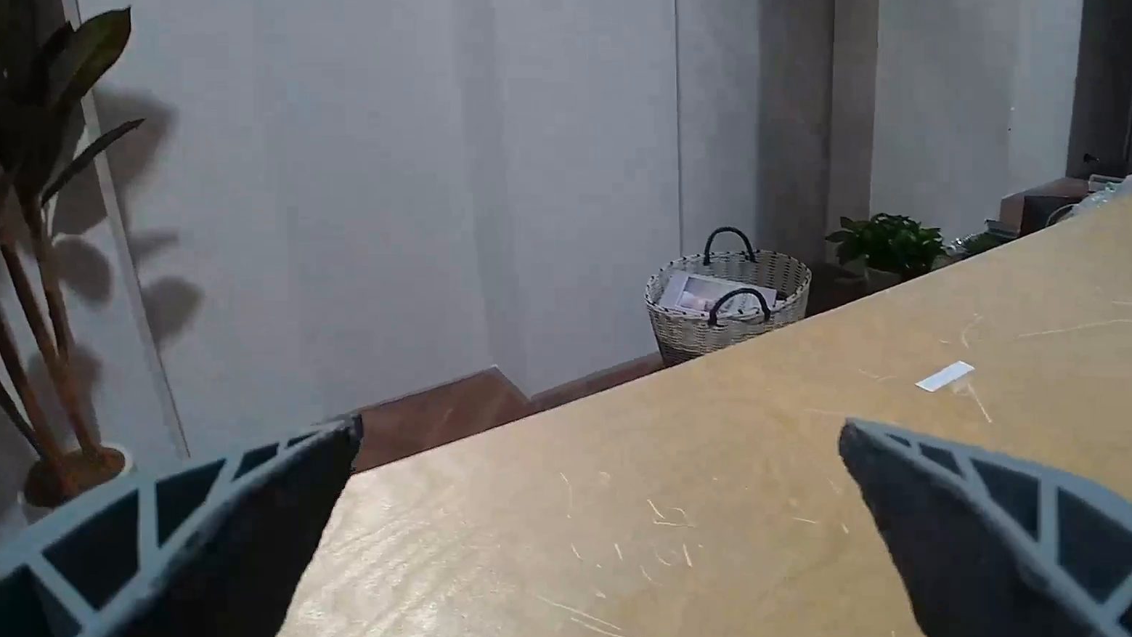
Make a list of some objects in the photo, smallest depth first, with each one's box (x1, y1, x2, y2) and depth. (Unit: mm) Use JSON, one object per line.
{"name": "wicker basket", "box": [646, 227, 811, 365], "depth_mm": 1479}
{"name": "small green plant", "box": [827, 214, 950, 278], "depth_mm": 2043}

